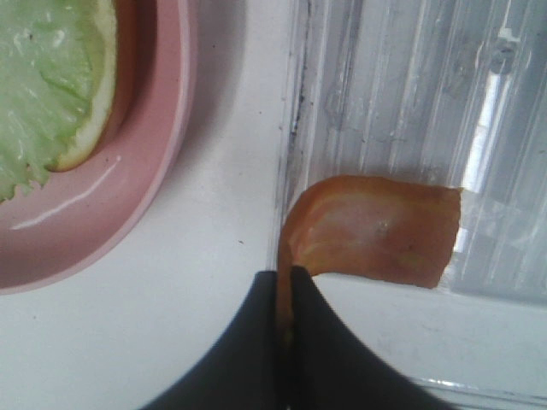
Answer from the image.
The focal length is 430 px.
In this image, the depth of the bacon strip at pixel (376, 235) is roughly 15.9 cm.
In this image, the depth of point (526, 105) is roughly 15.0 cm.
In this image, the depth of point (129, 277) is roughly 20.0 cm.
In this image, the depth of point (72, 227) is roughly 18.0 cm.
In this image, the depth of point (315, 348) is roughly 7.8 cm.
In this image, the depth of point (379, 365) is roughly 7.2 cm.
